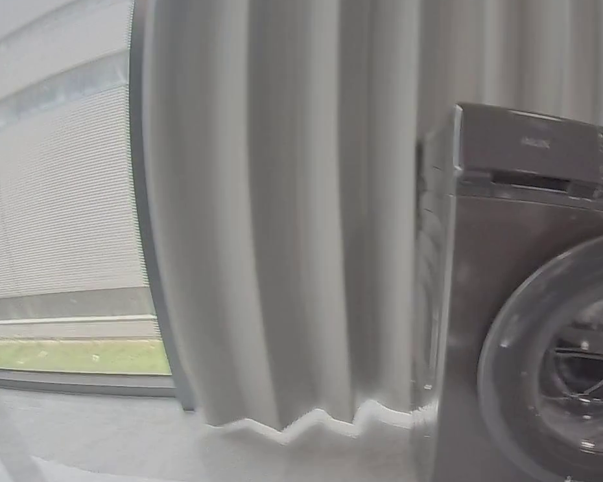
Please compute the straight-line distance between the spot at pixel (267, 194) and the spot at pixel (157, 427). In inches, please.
Close to 34.2 inches.

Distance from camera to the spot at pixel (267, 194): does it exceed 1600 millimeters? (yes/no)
No

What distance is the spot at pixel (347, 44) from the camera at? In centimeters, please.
Approximately 76.1 centimeters.

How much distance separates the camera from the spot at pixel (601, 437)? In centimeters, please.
39.4 centimeters or so.

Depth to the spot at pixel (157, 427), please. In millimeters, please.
Approximately 1047 millimeters.

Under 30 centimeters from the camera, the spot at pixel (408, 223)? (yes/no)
No

